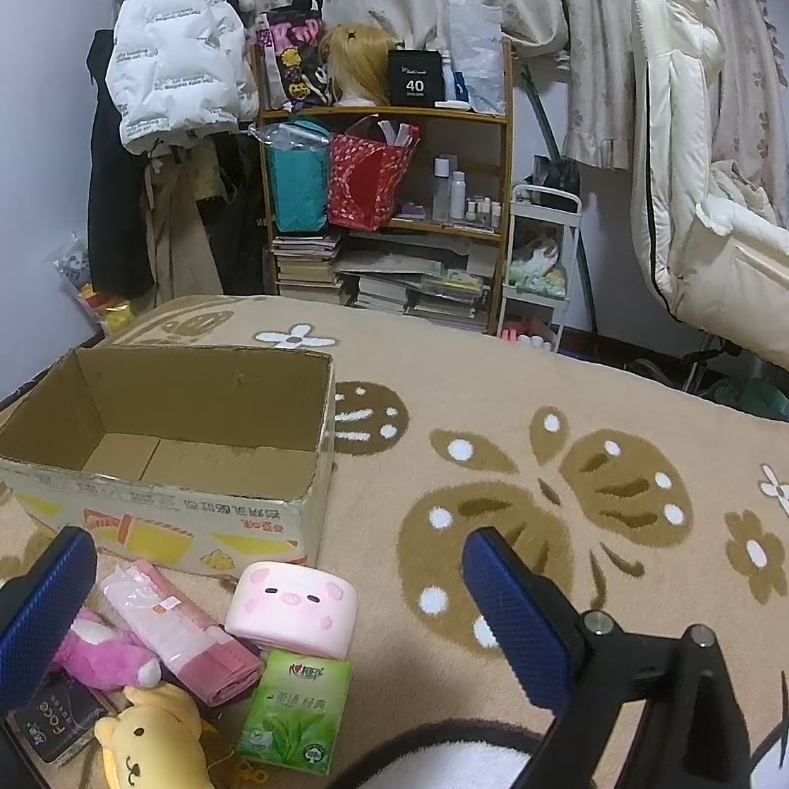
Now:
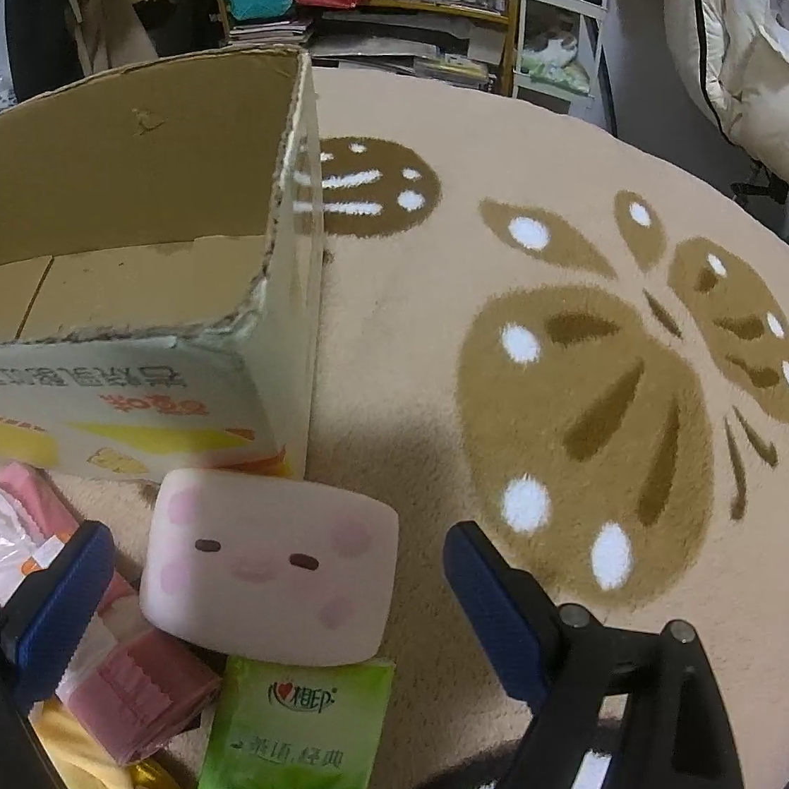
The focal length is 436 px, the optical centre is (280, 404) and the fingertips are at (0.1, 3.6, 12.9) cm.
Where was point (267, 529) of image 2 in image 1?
[297, 585]
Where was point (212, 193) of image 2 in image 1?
[272, 424]
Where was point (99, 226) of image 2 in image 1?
[197, 428]
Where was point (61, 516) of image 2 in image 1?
[173, 588]
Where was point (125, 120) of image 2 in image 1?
[230, 374]
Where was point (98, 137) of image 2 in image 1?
[211, 379]
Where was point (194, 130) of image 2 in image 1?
[269, 389]
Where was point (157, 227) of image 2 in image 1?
[234, 436]
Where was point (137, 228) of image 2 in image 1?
[221, 434]
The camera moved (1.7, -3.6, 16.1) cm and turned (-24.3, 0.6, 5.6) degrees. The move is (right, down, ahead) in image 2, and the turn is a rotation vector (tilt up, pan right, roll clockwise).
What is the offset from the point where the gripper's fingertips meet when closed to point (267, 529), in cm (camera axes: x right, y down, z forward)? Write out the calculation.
Match in image 1: (297, 585)
Lens distortion: too large to triangulate
Depth ~ 11.1 cm
Right of the camera = (x - centre x) * depth / focal length = (267 - 280) * 11.1 / 436 = -0.3 cm
Down from the camera = (y - centre y) * depth / focal length = (529 - 404) * 11.1 / 436 = 3.2 cm
From the fingertips = (right, down, depth) - fingertips = (-0.3, 3.2, 11.1) - (0.1, 3.6, 12.9) = (-0.4, -0.4, -1.8) cm
Would closing now pinch that exact spot? yes
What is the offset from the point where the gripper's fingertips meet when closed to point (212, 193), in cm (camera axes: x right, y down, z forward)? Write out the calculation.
Match in image 1: (272, 424)
Lens distortion: too large to triangulate
Depth ~ 20.3 cm
Right of the camera ~ -3.5 cm
Down from the camera ~ -10.8 cm
From the fingertips = (right, down, depth) - fingertips = (-3.5, -10.8, 20.3) - (0.1, 3.6, 12.9) = (-3.6, -14.4, 7.4) cm
Would closing now pinch that exact spot? no
